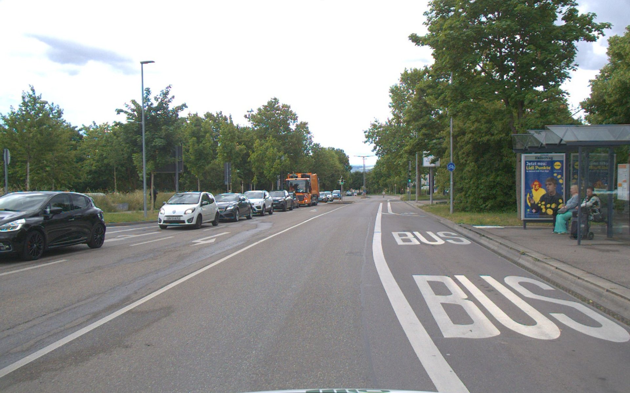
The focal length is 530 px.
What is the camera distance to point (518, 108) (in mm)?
24012

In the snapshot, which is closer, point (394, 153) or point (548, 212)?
point (548, 212)

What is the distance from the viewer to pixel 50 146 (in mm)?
30042

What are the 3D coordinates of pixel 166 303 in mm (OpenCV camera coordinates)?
(-2038, 1389, 7013)

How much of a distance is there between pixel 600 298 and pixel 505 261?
3602 mm

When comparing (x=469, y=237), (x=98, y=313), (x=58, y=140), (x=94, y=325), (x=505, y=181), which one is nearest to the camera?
(x=94, y=325)

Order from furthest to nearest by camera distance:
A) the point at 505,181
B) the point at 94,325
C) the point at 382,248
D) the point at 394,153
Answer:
1. the point at 394,153
2. the point at 505,181
3. the point at 382,248
4. the point at 94,325

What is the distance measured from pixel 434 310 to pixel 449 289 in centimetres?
143

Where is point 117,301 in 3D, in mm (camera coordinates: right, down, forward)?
(-2685, 1369, 7037)

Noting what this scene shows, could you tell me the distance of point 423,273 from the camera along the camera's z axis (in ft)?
31.2

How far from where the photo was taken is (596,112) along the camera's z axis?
82.4 ft

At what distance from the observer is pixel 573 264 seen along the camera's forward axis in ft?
30.8

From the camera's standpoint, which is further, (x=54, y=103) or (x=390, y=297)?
(x=54, y=103)

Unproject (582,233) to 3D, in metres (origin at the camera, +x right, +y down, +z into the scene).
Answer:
(6.63, 0.97, 13.36)

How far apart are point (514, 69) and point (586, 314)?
16.2 metres

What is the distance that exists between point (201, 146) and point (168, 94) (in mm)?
7550

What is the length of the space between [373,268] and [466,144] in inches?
690

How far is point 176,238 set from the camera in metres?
16.3

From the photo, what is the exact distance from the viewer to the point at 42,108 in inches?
1185

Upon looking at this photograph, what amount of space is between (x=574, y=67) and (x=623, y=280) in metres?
14.5

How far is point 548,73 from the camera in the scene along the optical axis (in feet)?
68.4

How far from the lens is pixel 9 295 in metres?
7.35

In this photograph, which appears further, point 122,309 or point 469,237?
point 469,237
